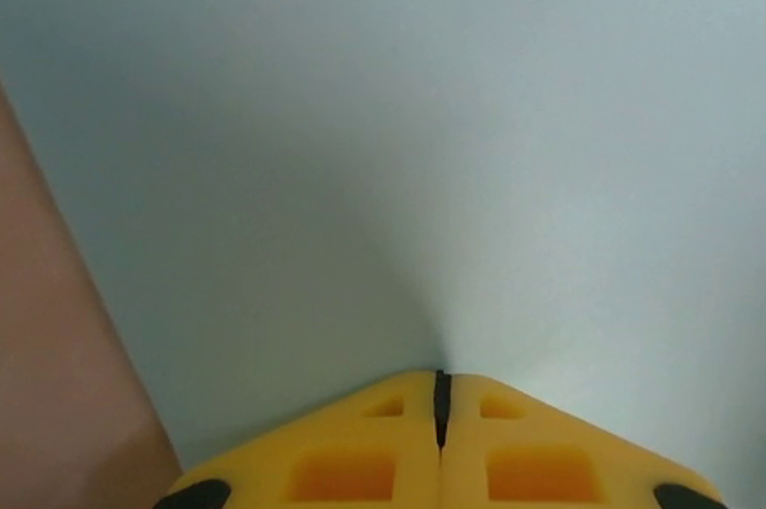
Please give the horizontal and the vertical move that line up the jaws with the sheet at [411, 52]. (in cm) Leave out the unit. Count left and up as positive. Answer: (+0.4, +5.0)
